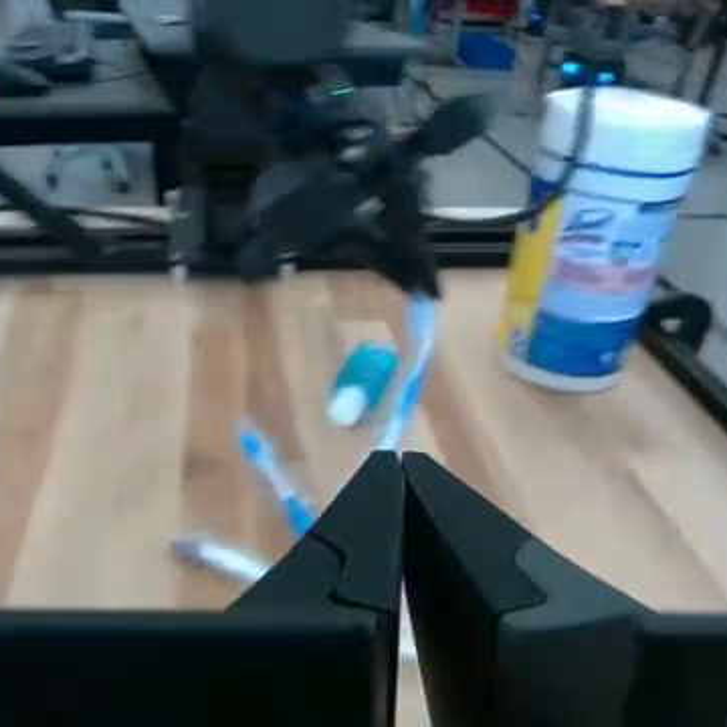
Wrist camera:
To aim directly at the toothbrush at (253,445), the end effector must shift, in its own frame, down.
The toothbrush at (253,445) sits 13.5 in from the gripper's fingertips.
